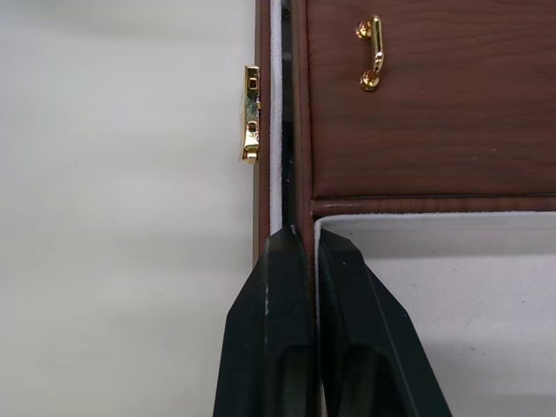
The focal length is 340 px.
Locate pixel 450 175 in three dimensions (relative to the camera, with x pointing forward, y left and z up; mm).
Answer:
(90, -46, 8)

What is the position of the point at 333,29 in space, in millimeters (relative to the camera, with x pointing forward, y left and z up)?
(100, -17, 52)

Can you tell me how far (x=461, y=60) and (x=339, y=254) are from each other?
72mm

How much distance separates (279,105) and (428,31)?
50 millimetres

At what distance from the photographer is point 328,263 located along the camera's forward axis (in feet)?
0.239

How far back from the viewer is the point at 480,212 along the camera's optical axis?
0.086 m

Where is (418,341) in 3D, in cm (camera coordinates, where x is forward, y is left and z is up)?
(6.1, -2.5, -2.4)

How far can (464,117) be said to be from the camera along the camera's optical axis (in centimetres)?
9.5

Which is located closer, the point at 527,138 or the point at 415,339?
the point at 415,339

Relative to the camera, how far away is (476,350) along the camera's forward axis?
10.6cm

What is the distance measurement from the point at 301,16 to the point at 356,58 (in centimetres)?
2.1

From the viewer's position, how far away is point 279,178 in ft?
0.312

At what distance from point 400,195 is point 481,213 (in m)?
0.021

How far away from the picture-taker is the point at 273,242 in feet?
0.254

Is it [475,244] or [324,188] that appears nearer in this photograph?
[324,188]

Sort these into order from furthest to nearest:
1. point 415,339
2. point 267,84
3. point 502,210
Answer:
point 267,84 > point 502,210 > point 415,339

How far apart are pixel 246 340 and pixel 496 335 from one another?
9.0 centimetres

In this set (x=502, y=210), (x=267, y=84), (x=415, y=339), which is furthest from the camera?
(x=267, y=84)

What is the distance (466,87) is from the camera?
0.097 m

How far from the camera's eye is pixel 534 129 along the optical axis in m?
0.095

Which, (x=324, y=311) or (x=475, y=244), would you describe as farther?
(x=475, y=244)

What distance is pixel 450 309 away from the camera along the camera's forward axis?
0.352 ft

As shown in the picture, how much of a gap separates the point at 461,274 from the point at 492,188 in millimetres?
33
